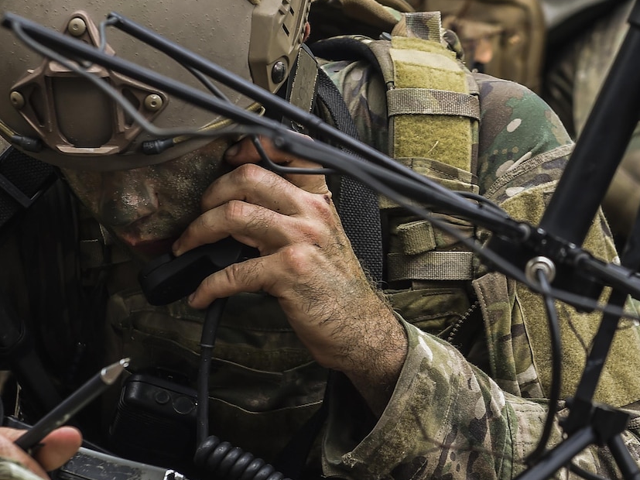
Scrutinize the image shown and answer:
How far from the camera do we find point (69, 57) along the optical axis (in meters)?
1.96

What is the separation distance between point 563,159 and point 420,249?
364 millimetres

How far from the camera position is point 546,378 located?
2.47 metres

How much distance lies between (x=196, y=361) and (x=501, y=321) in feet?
2.00

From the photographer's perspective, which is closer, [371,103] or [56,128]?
[56,128]

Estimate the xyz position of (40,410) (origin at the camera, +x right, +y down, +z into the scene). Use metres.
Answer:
(-0.56, 0.34, 2.58)

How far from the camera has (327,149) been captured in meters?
1.55

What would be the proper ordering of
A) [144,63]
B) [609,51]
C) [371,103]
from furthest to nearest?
[609,51], [371,103], [144,63]

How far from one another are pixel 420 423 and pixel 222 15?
788mm

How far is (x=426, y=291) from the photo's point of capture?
8.03 ft

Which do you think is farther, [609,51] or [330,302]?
[609,51]

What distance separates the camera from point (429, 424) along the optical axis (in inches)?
86.4

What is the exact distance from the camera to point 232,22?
218 centimetres

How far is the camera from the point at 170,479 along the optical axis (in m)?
1.99

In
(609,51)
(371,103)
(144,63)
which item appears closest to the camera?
(144,63)

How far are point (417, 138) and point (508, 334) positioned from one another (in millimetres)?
425

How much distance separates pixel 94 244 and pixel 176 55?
1.06 metres

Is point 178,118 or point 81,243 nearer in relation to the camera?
point 178,118

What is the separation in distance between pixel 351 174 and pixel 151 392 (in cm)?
93

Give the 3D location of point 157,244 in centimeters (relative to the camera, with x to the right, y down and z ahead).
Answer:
(-29, 1, 232)

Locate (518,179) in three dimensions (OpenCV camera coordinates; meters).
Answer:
(0.40, -0.12, 2.48)

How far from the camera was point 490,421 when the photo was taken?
227 cm

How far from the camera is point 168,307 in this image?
250 cm
